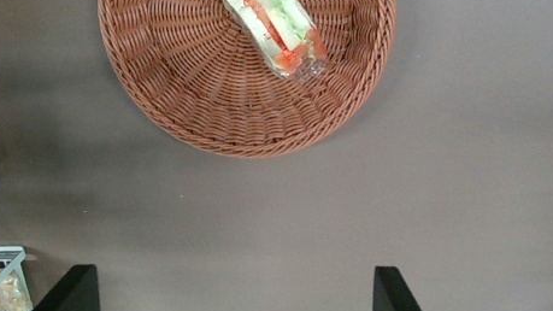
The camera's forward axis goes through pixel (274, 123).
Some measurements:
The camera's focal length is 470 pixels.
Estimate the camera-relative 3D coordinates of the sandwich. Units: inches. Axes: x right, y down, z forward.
[-0.3, -3.5, 15.7]

